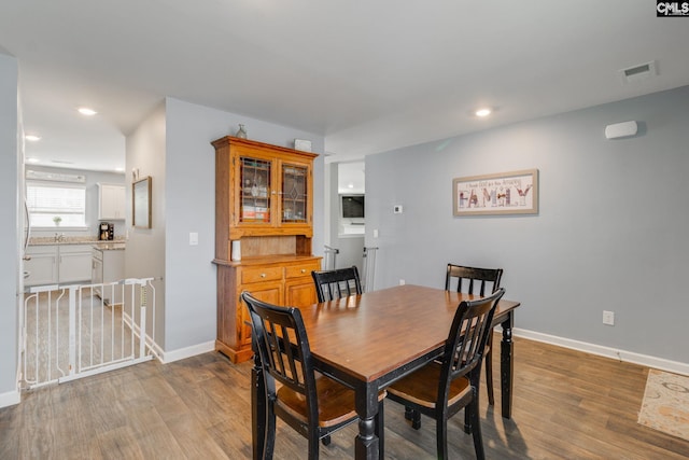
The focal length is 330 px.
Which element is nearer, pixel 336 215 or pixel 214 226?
pixel 214 226

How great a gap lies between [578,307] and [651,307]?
54cm

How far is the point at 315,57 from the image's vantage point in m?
2.27

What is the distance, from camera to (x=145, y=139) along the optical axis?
3.48 m

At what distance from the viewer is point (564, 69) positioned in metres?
2.41

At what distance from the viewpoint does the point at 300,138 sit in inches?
159

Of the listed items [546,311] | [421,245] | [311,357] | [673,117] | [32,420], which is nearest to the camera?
[311,357]

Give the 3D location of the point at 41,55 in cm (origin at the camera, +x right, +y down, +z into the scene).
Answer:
(-208, -120, 227)

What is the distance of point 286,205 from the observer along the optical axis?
3.56m

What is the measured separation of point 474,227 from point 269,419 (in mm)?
3252

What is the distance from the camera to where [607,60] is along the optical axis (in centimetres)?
229

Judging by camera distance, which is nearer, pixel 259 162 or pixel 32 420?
pixel 32 420

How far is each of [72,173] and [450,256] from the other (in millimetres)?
7452

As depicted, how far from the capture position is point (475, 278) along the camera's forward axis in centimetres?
252

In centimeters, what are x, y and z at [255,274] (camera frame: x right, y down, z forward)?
(-83, 41, 307)

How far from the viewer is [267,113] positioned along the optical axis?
340 centimetres

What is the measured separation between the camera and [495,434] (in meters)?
1.97

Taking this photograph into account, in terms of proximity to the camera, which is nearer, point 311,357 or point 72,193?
point 311,357

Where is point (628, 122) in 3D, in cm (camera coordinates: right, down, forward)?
(254, -96, 295)

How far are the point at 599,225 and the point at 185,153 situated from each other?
396 centimetres

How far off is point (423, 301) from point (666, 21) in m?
2.10

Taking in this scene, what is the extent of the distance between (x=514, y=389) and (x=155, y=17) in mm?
3415

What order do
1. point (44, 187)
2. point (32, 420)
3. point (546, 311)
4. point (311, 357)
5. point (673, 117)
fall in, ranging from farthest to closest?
point (44, 187) > point (546, 311) > point (673, 117) > point (32, 420) > point (311, 357)
